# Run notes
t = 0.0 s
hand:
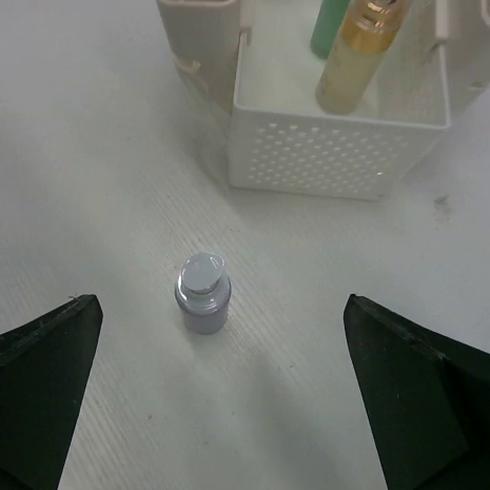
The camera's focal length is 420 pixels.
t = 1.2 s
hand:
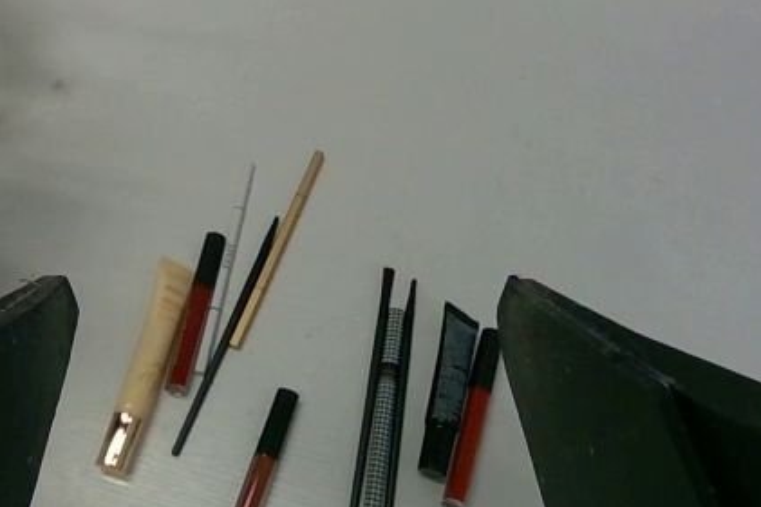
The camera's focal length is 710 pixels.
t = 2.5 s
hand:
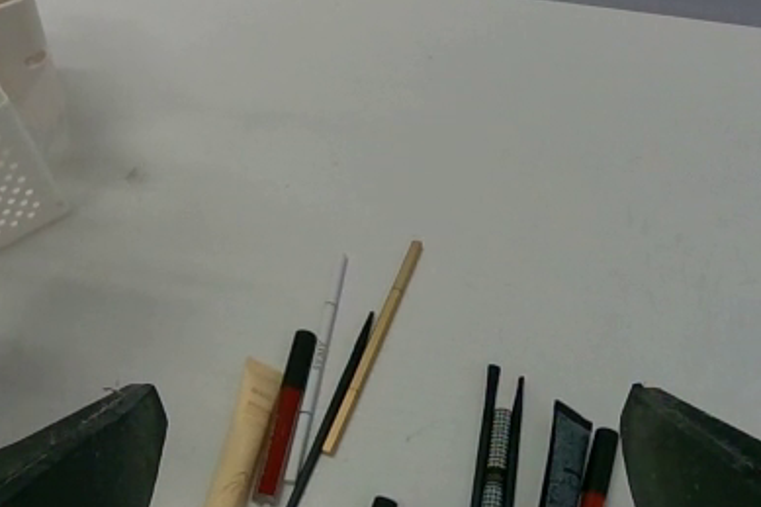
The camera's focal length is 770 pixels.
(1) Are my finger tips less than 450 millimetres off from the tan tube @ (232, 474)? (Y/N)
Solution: Y
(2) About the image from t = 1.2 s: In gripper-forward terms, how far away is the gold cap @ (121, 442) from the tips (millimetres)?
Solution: 66
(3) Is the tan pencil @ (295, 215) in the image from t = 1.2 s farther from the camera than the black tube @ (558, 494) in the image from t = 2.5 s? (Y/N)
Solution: Y
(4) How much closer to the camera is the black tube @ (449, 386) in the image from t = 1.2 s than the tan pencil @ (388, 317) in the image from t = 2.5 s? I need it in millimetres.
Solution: 73
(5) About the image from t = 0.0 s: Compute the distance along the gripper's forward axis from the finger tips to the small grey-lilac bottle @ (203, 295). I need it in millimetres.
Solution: 29
